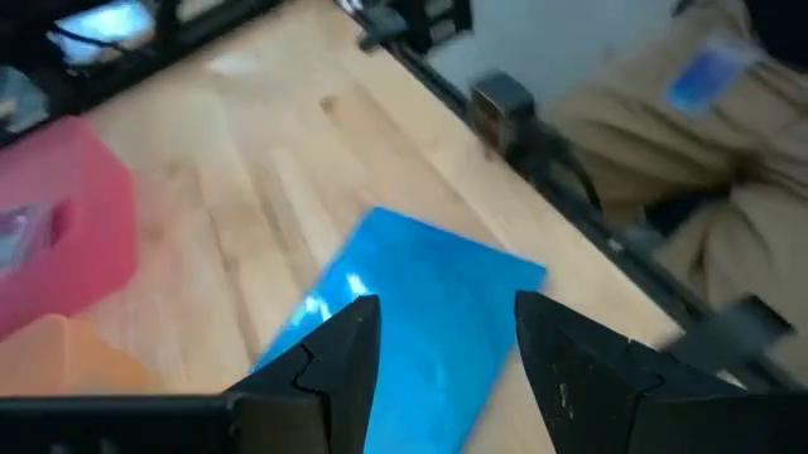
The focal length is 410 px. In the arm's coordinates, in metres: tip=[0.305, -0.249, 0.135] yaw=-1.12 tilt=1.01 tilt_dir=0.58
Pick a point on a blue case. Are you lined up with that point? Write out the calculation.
Blue case: pixel (445, 281)
Where the gripper would land if lowered vertically: (481, 419)
Offset right in the image ≈ -0.014 m
Offset up in the image ≈ 0.080 m
Image right, in the arm's axes = (cos(yaw), sin(yaw)) = (cos(-1.12), sin(-1.12)) = (0.436, -0.900)
Image up, in the arm's axes = (-sin(yaw), cos(yaw)) = (0.900, 0.436)
Move = offset right * image right + offset up * image up = -0.014 * (0.436, -0.900) + 0.080 * (0.900, 0.436) = (0.066, 0.047) m
Goal = tip + move = (0.305, -0.249) + (0.066, 0.047) = (0.371, -0.202) m
Distance to move = sqrt(0.066^2 + 0.047^2) = 0.081 m
Lined up (within 0.02 m)? 0.081 >= 0.02, so no
